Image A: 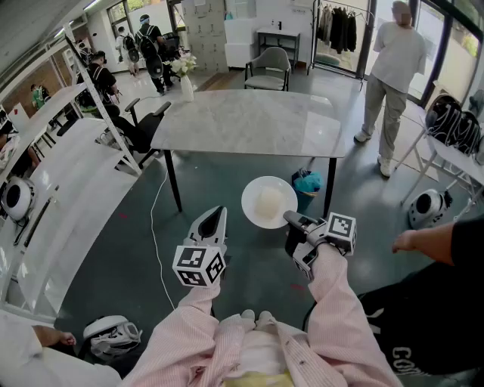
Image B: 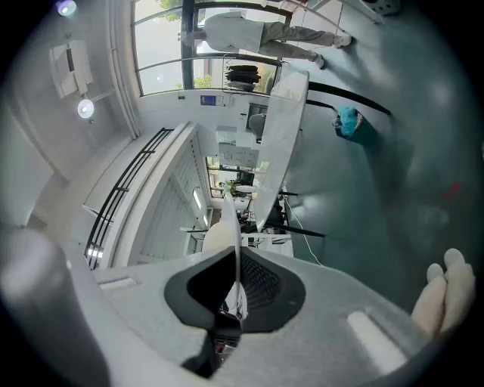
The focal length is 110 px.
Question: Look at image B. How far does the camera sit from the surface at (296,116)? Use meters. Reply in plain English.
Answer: The depth of the surface at (296,116) is 0.44 meters.

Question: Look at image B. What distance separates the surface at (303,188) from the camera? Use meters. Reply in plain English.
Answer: Seen from the camera, the surface at (303,188) lies at a depth of 1.46 meters.

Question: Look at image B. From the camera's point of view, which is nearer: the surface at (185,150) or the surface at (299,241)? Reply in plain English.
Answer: The nearer to the camera, of the surface at (185,150) and the surface at (299,241), is the surface at (299,241).

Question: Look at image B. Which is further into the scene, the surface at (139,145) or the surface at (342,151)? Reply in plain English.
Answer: In terms of distance to the camera, between the surface at (139,145) and the surface at (342,151) the larger belongs to the surface at (139,145).

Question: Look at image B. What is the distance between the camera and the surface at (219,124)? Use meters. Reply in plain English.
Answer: Seen from the camera, the surface at (219,124) lies at a depth of 3.33 meters.

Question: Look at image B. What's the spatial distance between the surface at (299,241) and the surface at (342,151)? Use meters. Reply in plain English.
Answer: Between the surface at (299,241) and the surface at (342,151), the distance is 1.18 meters.

